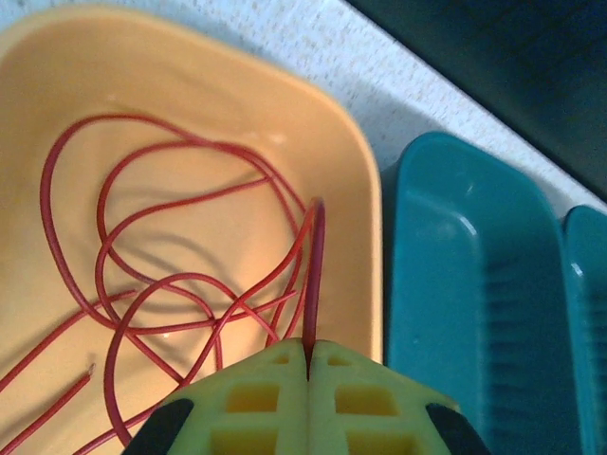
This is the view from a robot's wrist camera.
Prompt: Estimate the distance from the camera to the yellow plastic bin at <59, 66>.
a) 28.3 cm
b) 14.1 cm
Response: b) 14.1 cm

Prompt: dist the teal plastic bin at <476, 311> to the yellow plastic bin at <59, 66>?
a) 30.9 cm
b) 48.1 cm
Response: a) 30.9 cm

